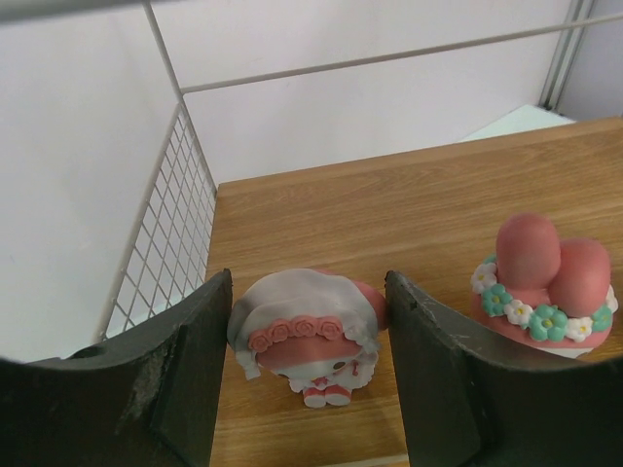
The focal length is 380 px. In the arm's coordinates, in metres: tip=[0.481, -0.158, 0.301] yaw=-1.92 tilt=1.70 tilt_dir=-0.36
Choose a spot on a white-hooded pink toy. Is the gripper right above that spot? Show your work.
White-hooded pink toy: pixel (308, 331)
Spot straight below the gripper: (323, 338)
Error right in the picture ≈ 0.002 m
Error up in the picture ≈ -0.032 m
Picture right, in the arm's axes = (cos(yaw), sin(yaw)) = (cos(-1.92), sin(-1.92)) = (-0.342, -0.940)
Picture up, in the arm's axes = (-sin(yaw), cos(yaw)) = (0.940, -0.342)
Move = error right × picture right + error up × picture up = 0.002 × (-0.342, -0.940) + (-0.032) × (0.940, -0.342) = (-0.031, 0.009) m
New position = tip + move = (0.481, -0.158) + (-0.031, 0.009) = (0.450, -0.149) m
Distance to move = √((-0.031)² + 0.009²) = 0.032 m
Lined up (within 0.02 m)? 0.032 ≥ 0.02, so no
